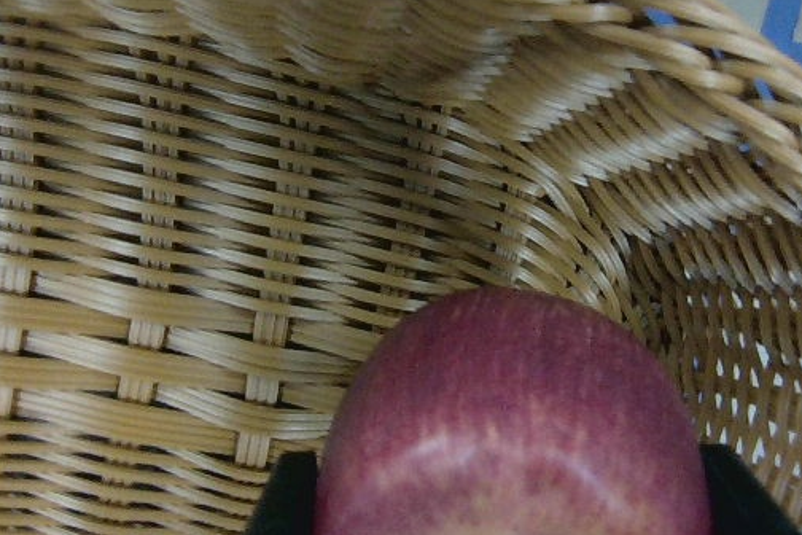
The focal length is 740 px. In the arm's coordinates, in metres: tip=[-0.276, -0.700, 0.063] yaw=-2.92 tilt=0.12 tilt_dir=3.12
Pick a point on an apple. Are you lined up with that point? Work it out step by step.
Apple: pixel (513, 448)
Where the gripper would land: (466, 386)
Gap right in the picture ≈ -0.005 m, after correcting for the viewing angle (in raw pixels, the point is right of the landing spot)
Gap up in the picture ≈ 0.027 m, after correcting for the viewing angle (in raw pixels, the point is below the landing spot)
Picture right, in the arm's axes = (cos(yaw), sin(yaw)) = (cos(-2.92), sin(-2.92)) = (-0.976, -0.220)
Picture up, in the arm's axes = (-sin(yaw), cos(yaw)) = (0.220, -0.976)
Move = gap right · picture right + gap up · picture up = -0.005 · (-0.976, -0.220) + 0.027 · (0.220, -0.976) = (0.011, -0.025) m
New position = tip + move = (-0.276, -0.700) + (0.011, -0.025) = (-0.265, -0.725) m
Length of the move = √(0.011² + (-0.025)²) = 0.027 m
Lined up (within 0.02 m)? 0.027 ≥ 0.02, so no
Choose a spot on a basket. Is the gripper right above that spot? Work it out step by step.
Basket: pixel (276, 91)
Where the gripper would land: (466, 386)
Gap right in the picture ≈ -0.048 m
Gap up in the picture ≈ 0.085 m
Picture right, in the arm's axes = (cos(yaw), sin(yaw)) = (cos(-2.92), sin(-2.92)) = (-0.976, -0.220)
Picture up, in the arm's axes = (-sin(yaw), cos(yaw)) = (0.220, -0.976)
Move = gap right · picture right + gap up · picture up = -0.048 · (-0.976, -0.220) + 0.085 · (0.220, -0.976) = (0.066, -0.072) m
New position = tip + move = (-0.276, -0.700) + (0.066, -0.072) = (-0.210, -0.772) m
Length of the move = √(0.066² + (-0.072)²) = 0.098 m
Lined up (within 0.02 m)? 0.098 ≥ 0.02, so no
